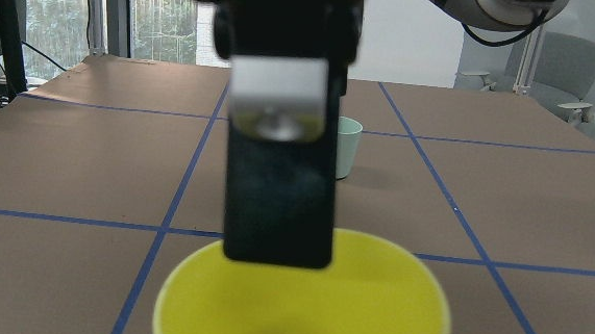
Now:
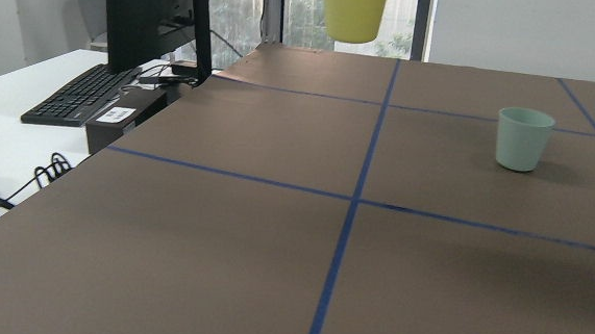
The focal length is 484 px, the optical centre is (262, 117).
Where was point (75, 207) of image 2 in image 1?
out of view
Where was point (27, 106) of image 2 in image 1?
out of view
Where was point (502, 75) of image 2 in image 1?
hidden
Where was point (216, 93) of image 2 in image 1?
[22, 114]
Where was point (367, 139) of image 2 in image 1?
[188, 158]
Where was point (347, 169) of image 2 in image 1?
[160, 194]
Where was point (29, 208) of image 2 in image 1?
out of view
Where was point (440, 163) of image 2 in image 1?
hidden
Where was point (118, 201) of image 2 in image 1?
out of view
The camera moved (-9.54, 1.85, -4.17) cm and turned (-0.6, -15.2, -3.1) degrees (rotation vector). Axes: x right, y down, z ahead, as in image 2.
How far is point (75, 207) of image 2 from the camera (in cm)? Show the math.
Match in image 1: out of view, so can't triangulate
Depth ≈ 61.6 cm
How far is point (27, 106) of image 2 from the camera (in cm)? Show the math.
Match in image 1: out of view, so can't triangulate
Depth ≈ 119.5 cm
